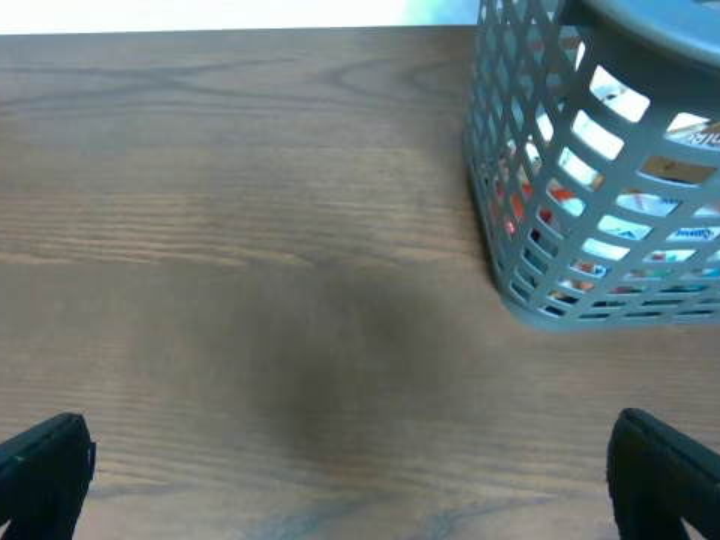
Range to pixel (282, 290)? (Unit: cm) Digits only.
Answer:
41.4
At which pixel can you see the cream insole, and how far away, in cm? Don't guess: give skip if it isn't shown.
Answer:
skip
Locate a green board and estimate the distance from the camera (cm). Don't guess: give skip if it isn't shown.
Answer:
skip
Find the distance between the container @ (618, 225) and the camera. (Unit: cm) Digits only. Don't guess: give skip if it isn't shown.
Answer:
25.7
